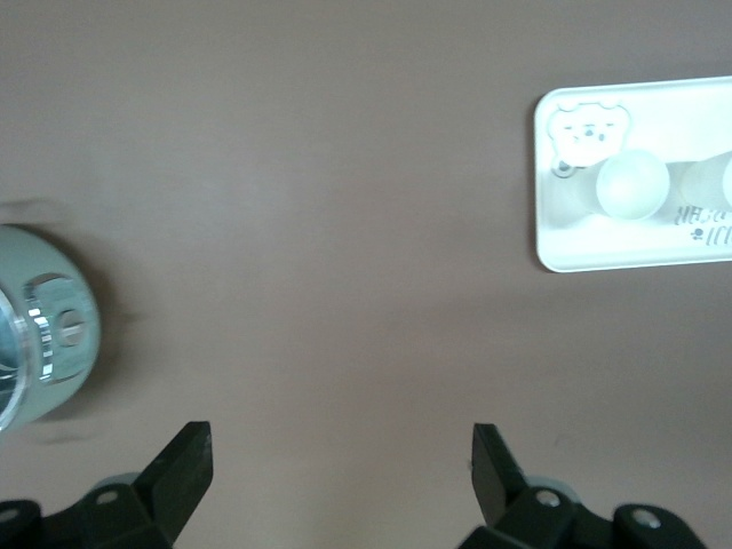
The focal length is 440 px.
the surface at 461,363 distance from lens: 58.4 cm.
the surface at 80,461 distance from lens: 60.7 cm.
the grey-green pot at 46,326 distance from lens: 46.5 cm.
